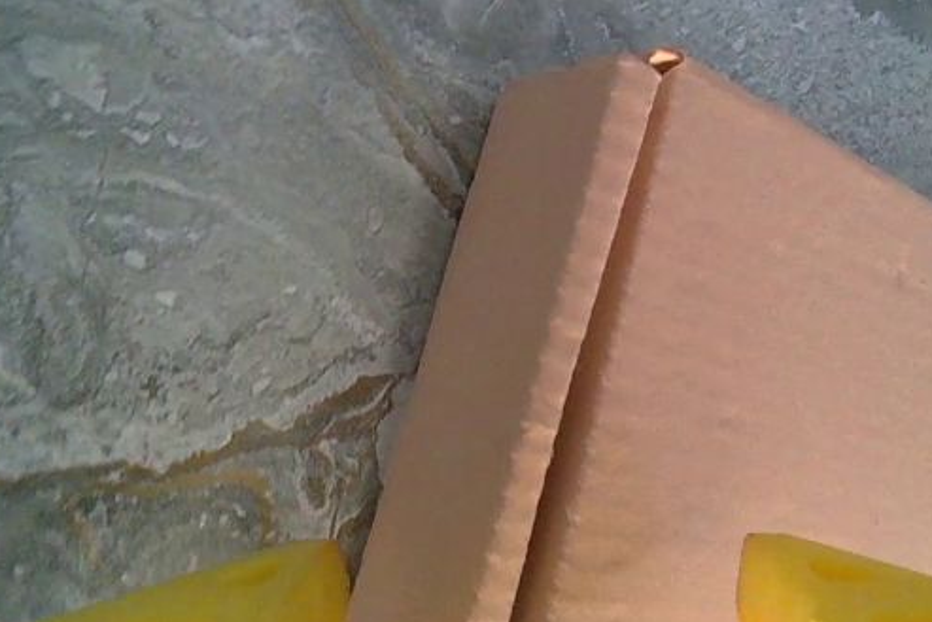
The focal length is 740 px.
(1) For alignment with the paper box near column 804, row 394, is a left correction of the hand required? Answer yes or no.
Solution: No.
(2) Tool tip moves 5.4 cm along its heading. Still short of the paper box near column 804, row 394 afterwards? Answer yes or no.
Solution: No.
